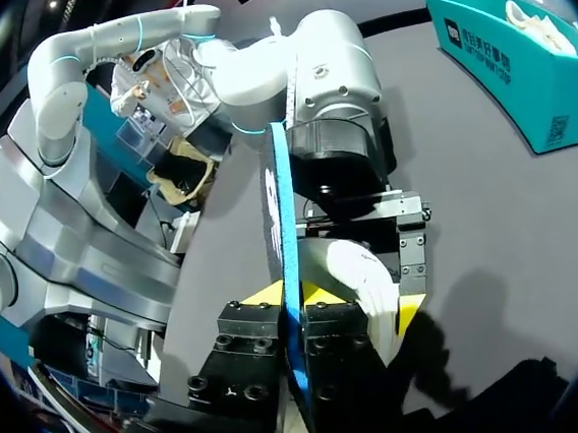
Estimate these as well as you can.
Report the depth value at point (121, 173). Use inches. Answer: I'd say 30.8 in.
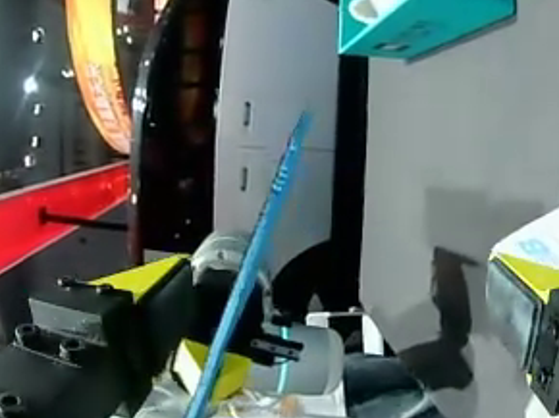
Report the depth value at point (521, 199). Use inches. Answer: I'd say 16.0 in.
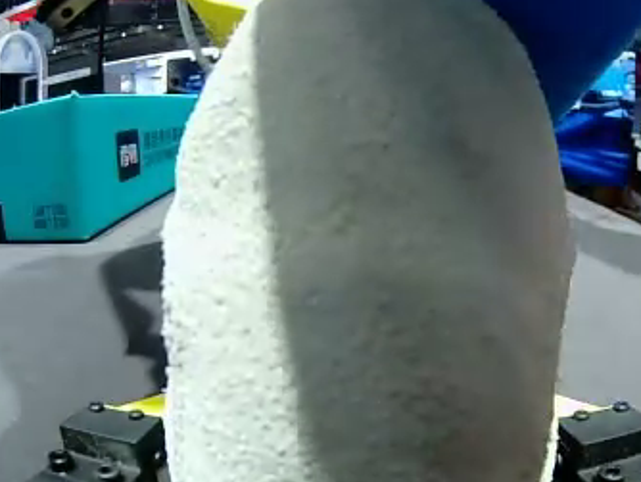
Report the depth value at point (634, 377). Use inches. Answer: I'd say 5.5 in.
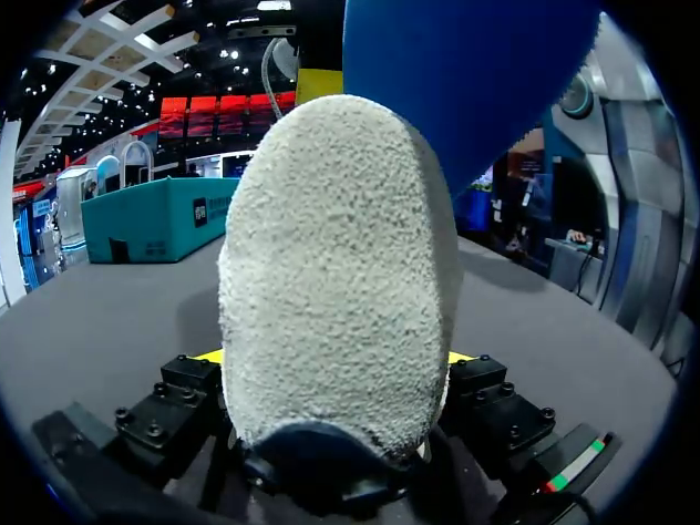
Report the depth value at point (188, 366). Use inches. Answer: I'd say 2.6 in.
